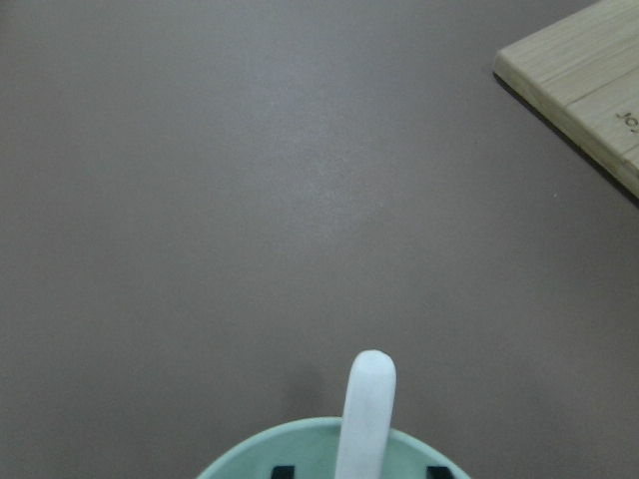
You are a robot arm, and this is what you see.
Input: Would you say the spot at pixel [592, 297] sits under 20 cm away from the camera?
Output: No
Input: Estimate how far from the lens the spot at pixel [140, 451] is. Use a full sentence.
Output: From the viewpoint of this photo, the spot at pixel [140, 451] is 22.5 cm away.
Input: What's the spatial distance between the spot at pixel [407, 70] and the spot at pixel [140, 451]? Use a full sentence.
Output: The spot at pixel [140, 451] lies at a distance from the spot at pixel [407, 70] of about 29.2 cm.
